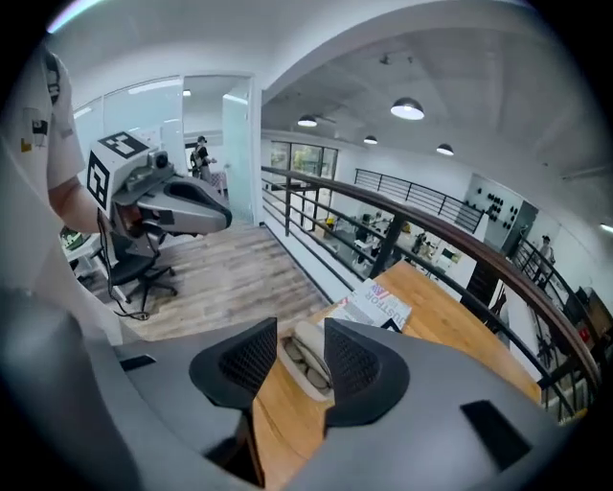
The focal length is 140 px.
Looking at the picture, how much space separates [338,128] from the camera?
4327mm

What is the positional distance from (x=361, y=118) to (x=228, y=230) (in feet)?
19.428

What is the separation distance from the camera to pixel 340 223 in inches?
307.54

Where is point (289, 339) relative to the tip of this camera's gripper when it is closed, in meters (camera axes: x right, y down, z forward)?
(-0.029, 0.190, 0.231)

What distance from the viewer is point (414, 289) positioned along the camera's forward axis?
48.1 centimetres

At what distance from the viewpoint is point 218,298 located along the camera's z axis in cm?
122.1

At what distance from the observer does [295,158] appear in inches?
220.19

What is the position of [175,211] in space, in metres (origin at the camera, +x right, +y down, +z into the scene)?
(-0.132, -0.036, 0.120)

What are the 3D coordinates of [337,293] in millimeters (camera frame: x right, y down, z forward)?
(326, 460, 1337)

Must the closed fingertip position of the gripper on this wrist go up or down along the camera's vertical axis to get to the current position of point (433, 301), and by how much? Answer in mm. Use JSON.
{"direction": "down", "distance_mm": 161}

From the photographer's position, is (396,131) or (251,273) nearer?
(251,273)

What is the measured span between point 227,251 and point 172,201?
6.169 feet

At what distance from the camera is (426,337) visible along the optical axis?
322 millimetres

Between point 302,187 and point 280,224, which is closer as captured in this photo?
point 280,224

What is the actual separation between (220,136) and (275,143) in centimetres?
206.3

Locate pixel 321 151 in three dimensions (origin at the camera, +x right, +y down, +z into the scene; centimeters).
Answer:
(80.8, -432.2, 592.2)

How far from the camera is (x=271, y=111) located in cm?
327.3

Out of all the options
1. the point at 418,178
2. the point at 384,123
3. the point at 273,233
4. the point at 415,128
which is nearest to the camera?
the point at 273,233

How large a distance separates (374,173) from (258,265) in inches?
285.22

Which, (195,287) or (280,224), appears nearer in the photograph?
(195,287)

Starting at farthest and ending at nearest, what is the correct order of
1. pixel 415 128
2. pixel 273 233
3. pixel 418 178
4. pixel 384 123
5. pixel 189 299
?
1. pixel 418 178
2. pixel 384 123
3. pixel 415 128
4. pixel 273 233
5. pixel 189 299

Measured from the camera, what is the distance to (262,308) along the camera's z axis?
1.226m

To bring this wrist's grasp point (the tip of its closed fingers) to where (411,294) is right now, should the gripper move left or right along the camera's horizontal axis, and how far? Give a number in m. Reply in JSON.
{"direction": "right", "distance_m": 0.411}

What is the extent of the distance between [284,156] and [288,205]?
15.373ft

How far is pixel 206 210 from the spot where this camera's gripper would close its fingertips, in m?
0.141

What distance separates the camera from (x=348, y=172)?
7.052 meters

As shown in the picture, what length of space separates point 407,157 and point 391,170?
0.926 metres
